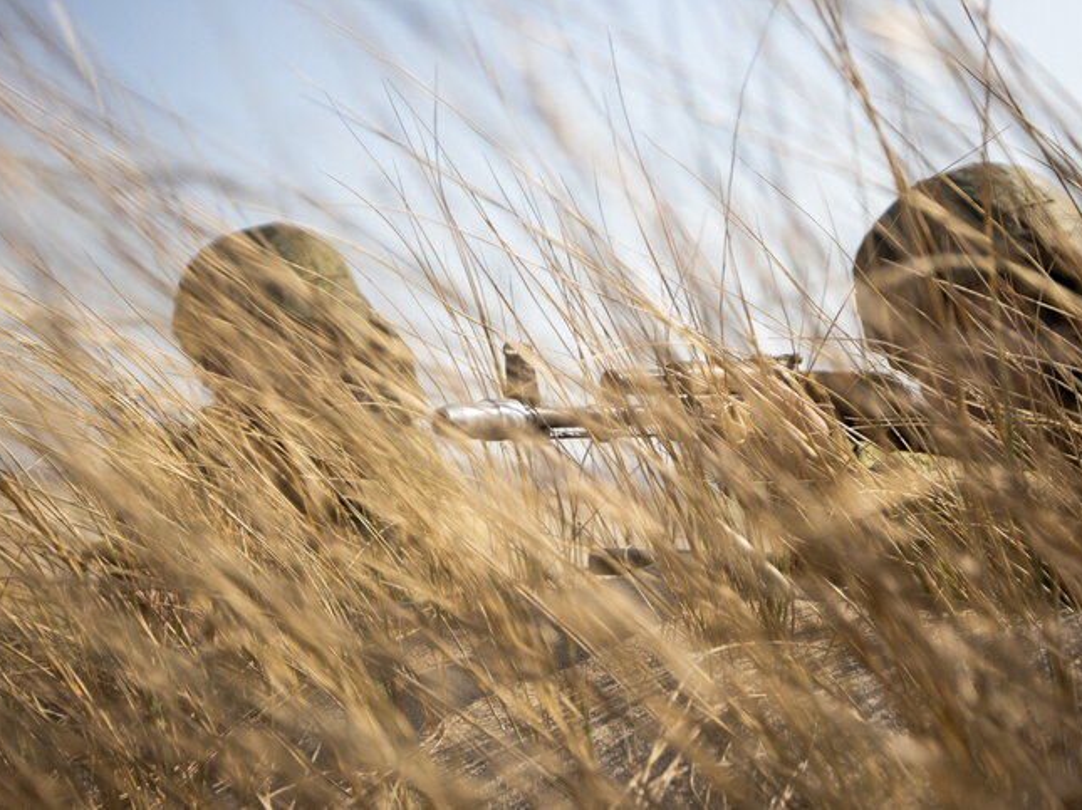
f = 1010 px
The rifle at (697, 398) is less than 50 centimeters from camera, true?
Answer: no
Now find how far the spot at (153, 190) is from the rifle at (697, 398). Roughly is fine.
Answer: around 64 centimeters
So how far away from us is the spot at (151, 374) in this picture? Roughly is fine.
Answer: around 129 centimeters
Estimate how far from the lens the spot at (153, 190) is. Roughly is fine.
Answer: around 111 centimeters
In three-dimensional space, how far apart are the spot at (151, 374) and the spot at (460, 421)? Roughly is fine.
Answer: around 43 centimeters
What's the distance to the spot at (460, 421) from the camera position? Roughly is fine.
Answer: around 117 centimeters
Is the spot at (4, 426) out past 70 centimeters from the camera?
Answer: yes
